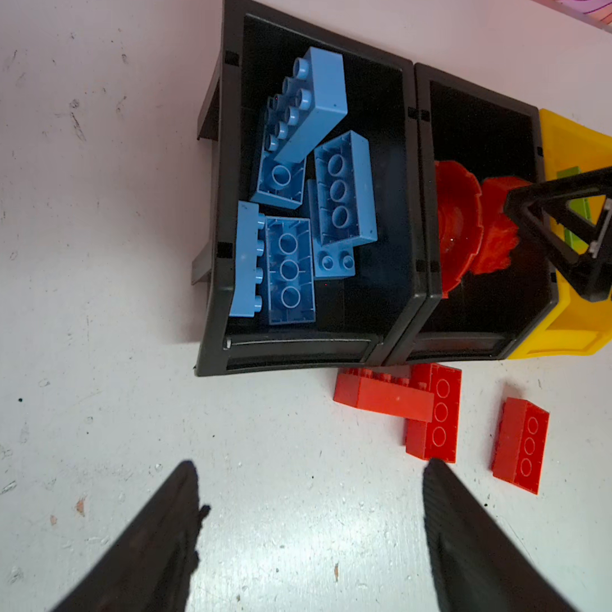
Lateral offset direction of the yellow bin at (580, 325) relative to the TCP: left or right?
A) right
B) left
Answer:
A
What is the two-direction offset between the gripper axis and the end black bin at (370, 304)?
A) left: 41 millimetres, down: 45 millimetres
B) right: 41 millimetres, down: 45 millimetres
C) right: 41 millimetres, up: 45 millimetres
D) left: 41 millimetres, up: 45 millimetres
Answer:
B
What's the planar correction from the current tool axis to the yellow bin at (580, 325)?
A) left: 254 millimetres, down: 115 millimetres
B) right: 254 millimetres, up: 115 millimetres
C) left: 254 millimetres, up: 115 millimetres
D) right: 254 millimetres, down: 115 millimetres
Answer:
D
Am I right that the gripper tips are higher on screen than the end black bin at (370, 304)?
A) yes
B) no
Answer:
B
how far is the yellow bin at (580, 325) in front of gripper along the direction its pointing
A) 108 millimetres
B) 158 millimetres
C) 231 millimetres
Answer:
C
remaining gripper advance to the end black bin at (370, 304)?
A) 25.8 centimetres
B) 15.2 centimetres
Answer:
B
